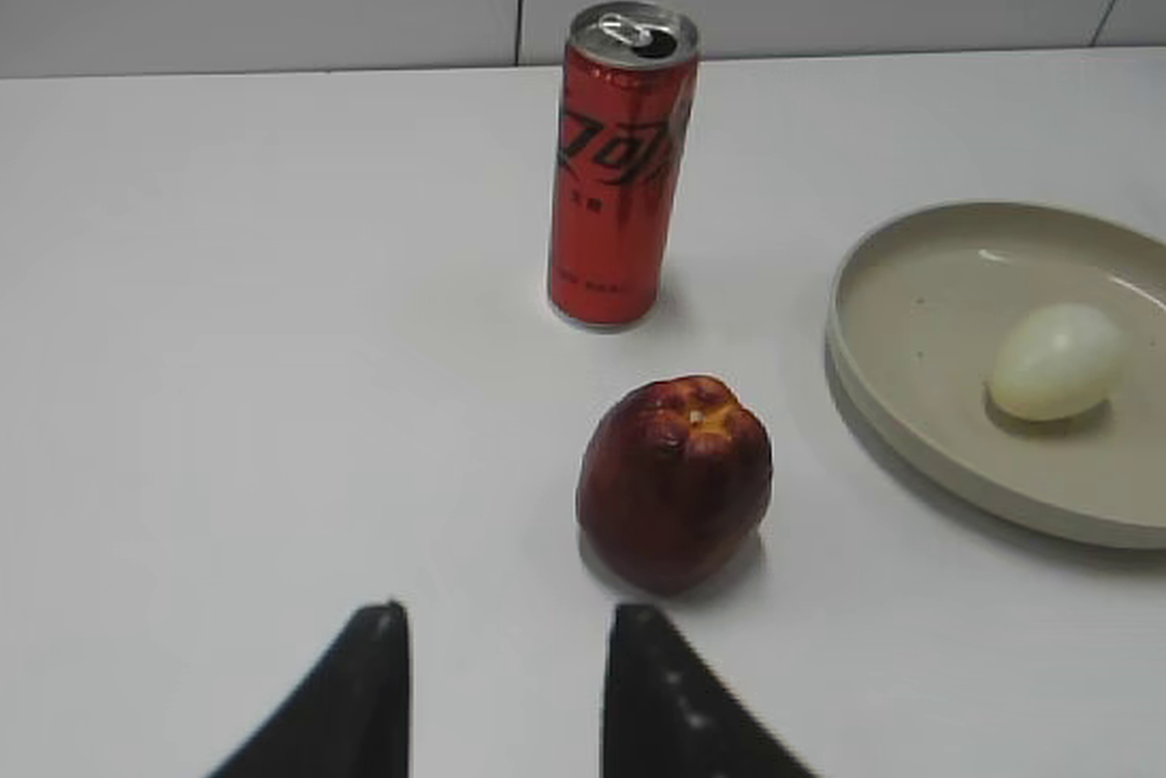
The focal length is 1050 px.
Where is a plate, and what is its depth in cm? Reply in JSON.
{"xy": [892, 384], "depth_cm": 44.6}
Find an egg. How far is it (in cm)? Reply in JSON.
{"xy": [1054, 361], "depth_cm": 41.2}
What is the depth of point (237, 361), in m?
0.464
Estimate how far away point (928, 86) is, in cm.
64.0
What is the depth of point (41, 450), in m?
0.430
